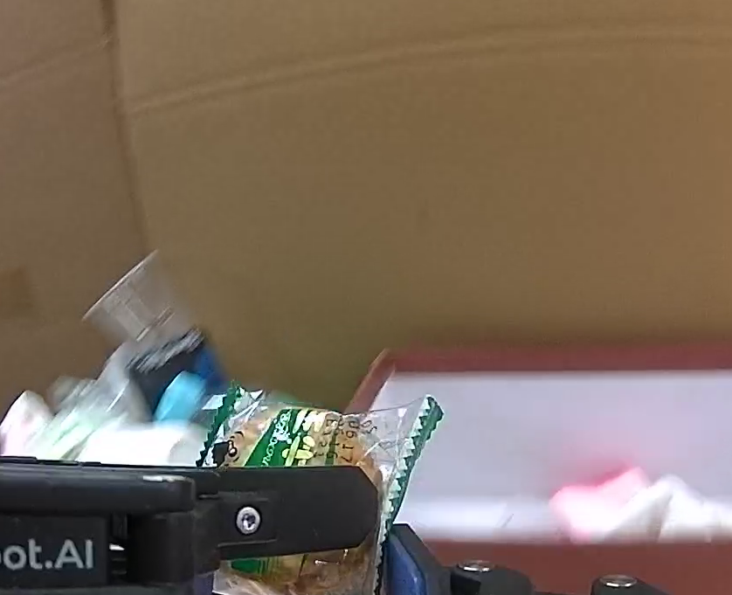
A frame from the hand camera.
> I want to know how far the point at (558,1) is from the camera. Measure in centimeters. A rough figure will do.
35
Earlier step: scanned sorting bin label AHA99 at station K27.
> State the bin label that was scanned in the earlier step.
AHA99
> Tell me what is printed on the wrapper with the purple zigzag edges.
The wrapper's zigzag edges are green, not purple, and it has a green band with yellow and white markings plus some dark printed characters.
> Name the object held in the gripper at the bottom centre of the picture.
a wrapped snack
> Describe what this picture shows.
A robot gripper holds a small packaged item in front of a cardboard backdrop, with a pile of assorted items on the left and a red-rimmed, white-lined container on the right.
